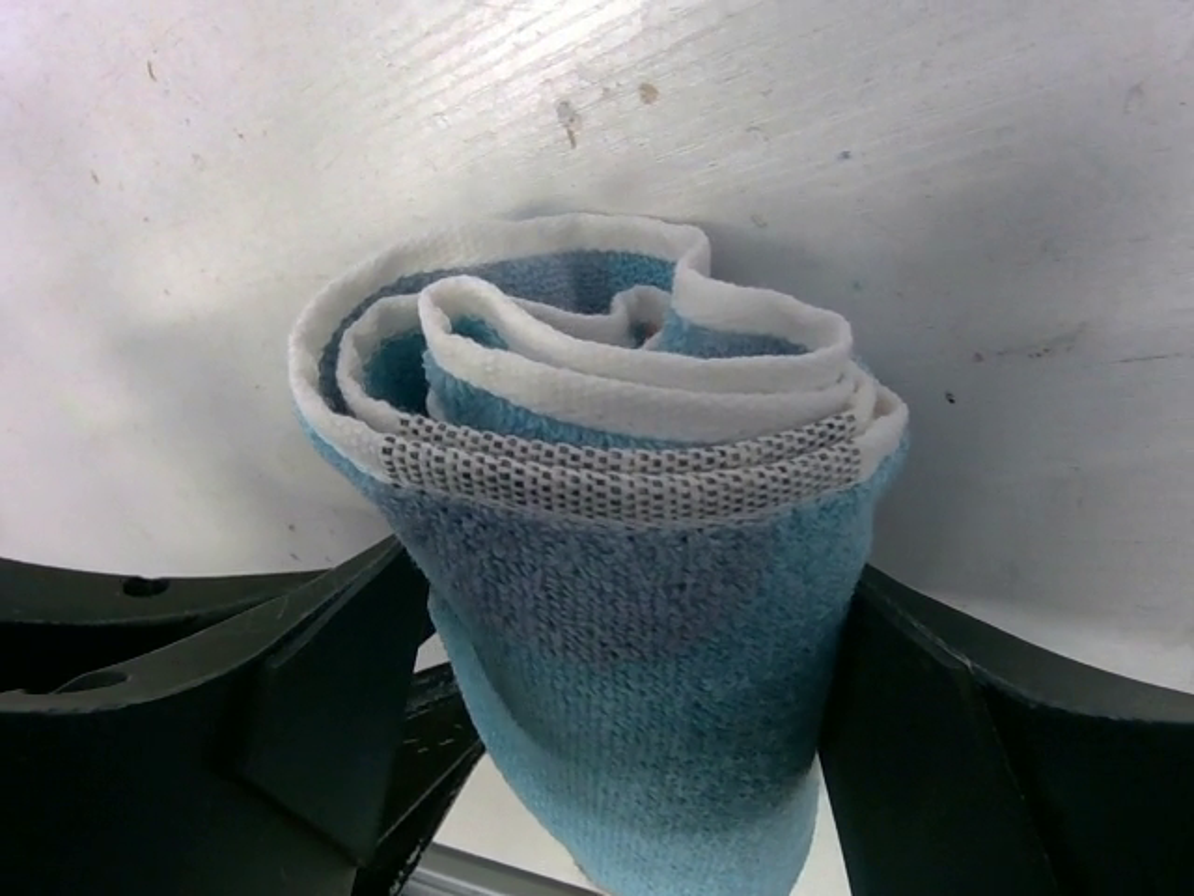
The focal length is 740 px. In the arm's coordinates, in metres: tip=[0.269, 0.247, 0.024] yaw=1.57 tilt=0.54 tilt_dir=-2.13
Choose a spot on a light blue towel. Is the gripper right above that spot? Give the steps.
Light blue towel: at (627, 456)
Going straight down, the gripper lands at: (641, 501)
Error right in the image ≈ 0.023 m
Error up in the image ≈ 0.053 m
Image right, in the arm's axes = (cos(yaw), sin(yaw)) = (cos(1.57), sin(1.57)) = (0.001, 1.000)
Image up, in the arm's axes = (-sin(yaw), cos(yaw)) = (-1.000, 0.001)
Move = error right * image right + error up * image up = 0.023 * (0.001, 1.000) + 0.053 * (-1.000, 0.001) = (-0.053, 0.023) m
Target = tip + move = (0.269, 0.247) + (-0.053, 0.023) = (0.216, 0.270) m
Length of the move = sqrt((-0.053)^2 + 0.023^2) = 0.058 m
Lined up (within 0.02 m)? 0.058 >= 0.02, so no
